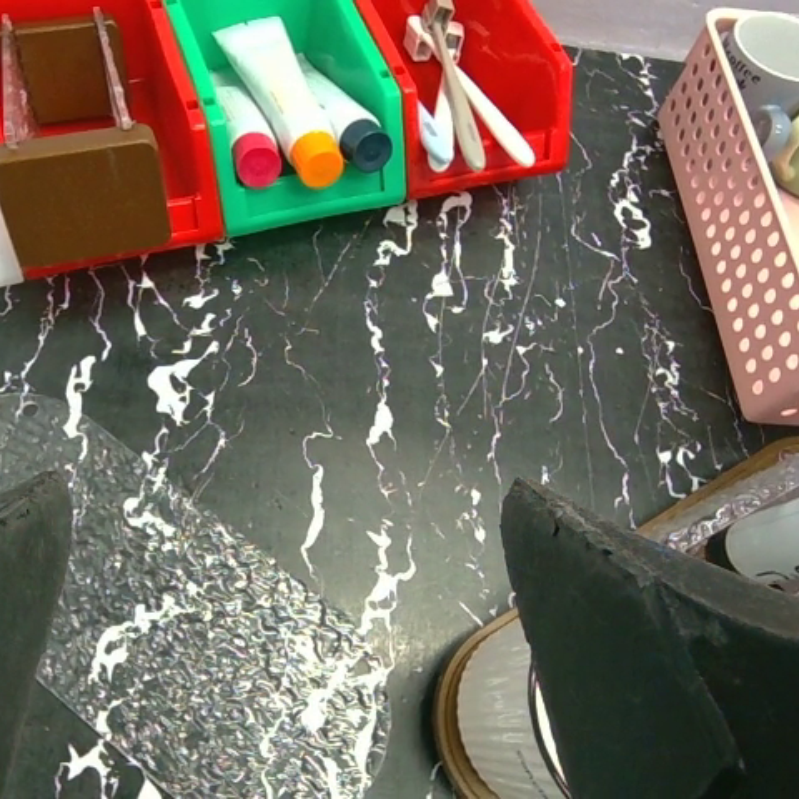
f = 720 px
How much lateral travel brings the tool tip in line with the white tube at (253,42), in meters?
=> left: 0.027 meters
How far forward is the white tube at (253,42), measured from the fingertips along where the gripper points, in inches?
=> 16.3 inches
